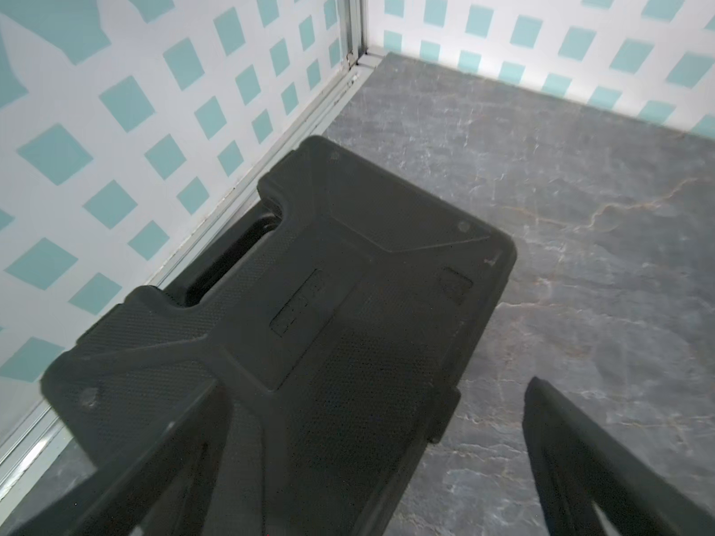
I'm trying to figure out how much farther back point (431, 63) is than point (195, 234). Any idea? approximately 9.0 cm
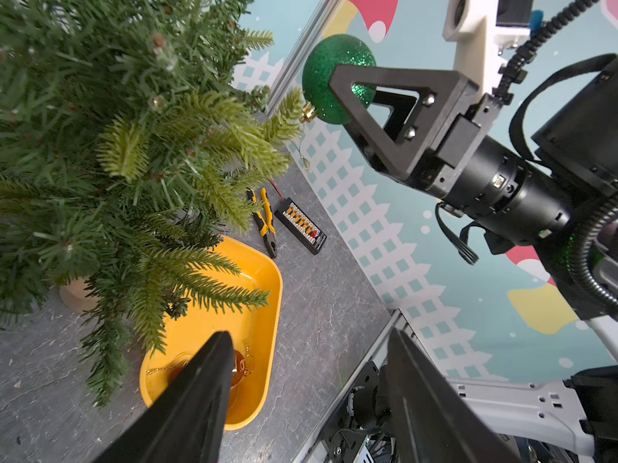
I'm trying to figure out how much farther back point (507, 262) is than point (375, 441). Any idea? approximately 11.7 cm
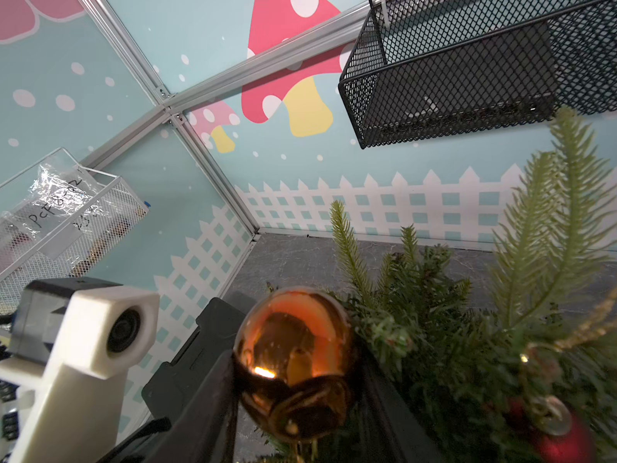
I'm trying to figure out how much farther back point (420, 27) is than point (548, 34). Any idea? approximately 14.5 cm
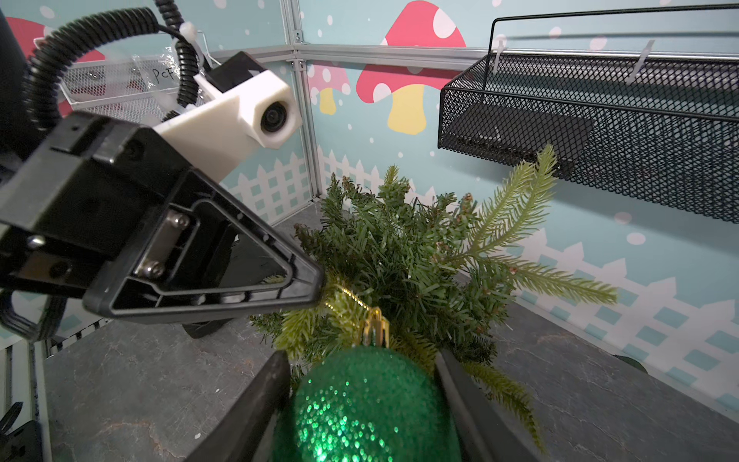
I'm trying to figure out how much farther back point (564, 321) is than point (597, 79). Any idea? approximately 20.5 cm
